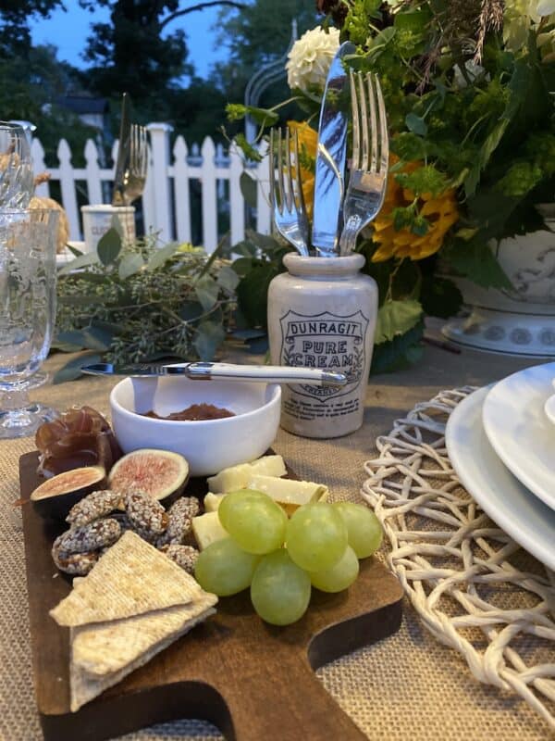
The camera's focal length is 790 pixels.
Seen from the camera, the silver spreader knife at pixel (224, 372) lies at a depth of 478 millimeters.
From where the picture was taken, the small ceramic canister at pixel (324, 339) is about 504 millimeters away.
From the look of it, the silver fork at pixel (365, 158) is 518 millimeters from the camera.
The white ceramic bowl lies at roughly 432 millimeters from the camera.
In the real scene, the white ceramic bowl at pixel (197, 433) and the small ceramic canister at pixel (324, 339) are separated by 116 millimeters, point to point.
Going straight from the silver spreader knife at pixel (224, 372) to the bunch of green grapes at pixel (286, 552) covers 151 millimeters.
The photo places the bunch of green grapes at a depth of 354 millimeters.
